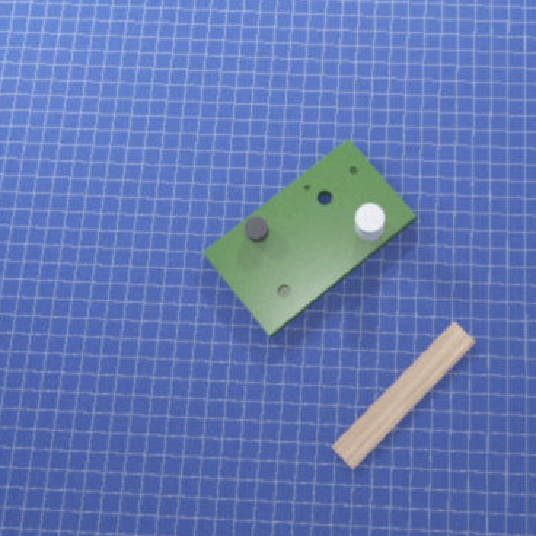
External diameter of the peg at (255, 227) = 23 millimetres
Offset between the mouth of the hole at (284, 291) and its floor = 10 millimetres
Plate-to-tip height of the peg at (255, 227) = 17 millimetres
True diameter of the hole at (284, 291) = 13 millimetres
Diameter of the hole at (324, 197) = 16 millimetres
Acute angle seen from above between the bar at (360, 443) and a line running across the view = 44 deg
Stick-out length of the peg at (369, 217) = 40 millimetres
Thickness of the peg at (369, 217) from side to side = 27 millimetres
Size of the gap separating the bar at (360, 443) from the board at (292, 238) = 104 millimetres
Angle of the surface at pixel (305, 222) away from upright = 90 deg
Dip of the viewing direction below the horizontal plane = 77 deg
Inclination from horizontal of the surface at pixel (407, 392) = 0 deg
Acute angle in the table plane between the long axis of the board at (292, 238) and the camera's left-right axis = 38 deg
